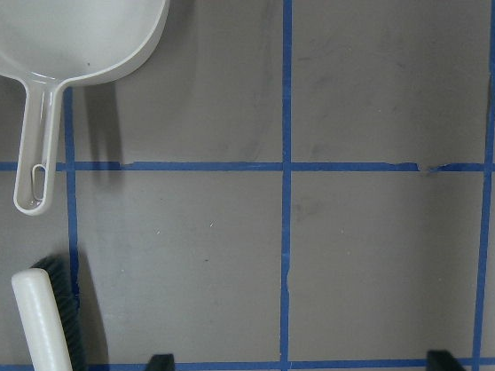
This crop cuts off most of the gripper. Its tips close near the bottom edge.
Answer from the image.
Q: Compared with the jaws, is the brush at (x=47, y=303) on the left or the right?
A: Left
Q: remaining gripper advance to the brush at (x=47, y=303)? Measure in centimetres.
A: About 25.6 centimetres
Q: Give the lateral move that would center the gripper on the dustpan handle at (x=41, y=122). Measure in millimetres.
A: 233 millimetres left
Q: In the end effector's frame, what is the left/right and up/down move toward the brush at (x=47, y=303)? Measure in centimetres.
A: 24.0 centimetres left, 5.9 centimetres down
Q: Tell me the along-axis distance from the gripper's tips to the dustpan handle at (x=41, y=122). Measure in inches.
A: About 9.8 inches
